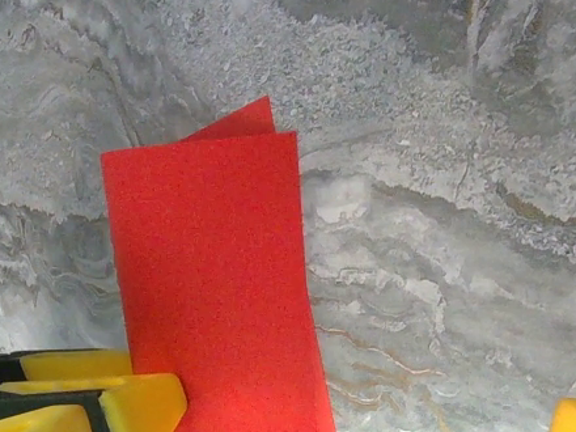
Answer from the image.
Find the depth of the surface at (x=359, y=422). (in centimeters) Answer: 17.8 cm
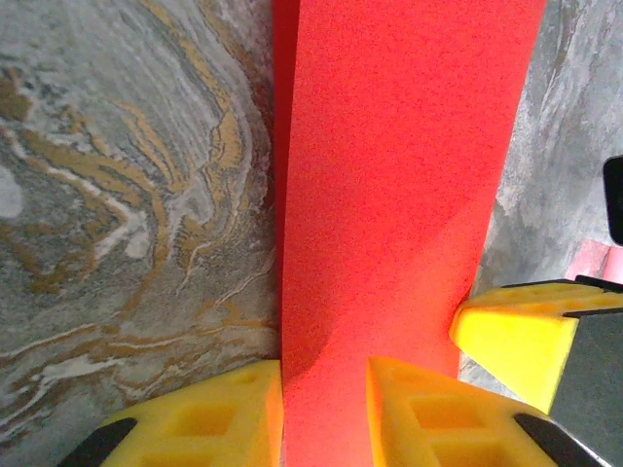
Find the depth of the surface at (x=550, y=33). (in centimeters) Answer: 14.5 cm
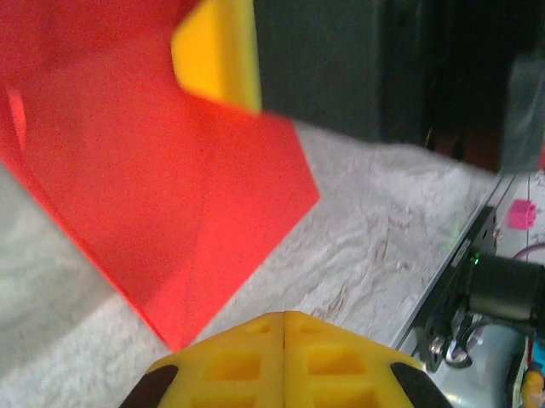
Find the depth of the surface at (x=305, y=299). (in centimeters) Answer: 17.4 cm
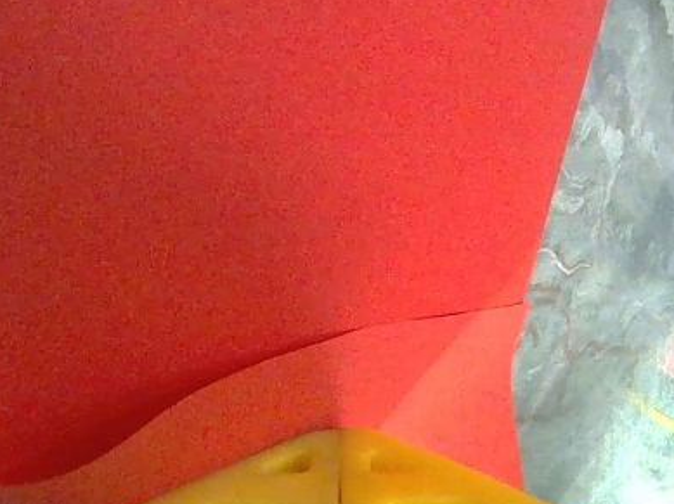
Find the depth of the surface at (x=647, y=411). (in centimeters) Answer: 22.9 cm
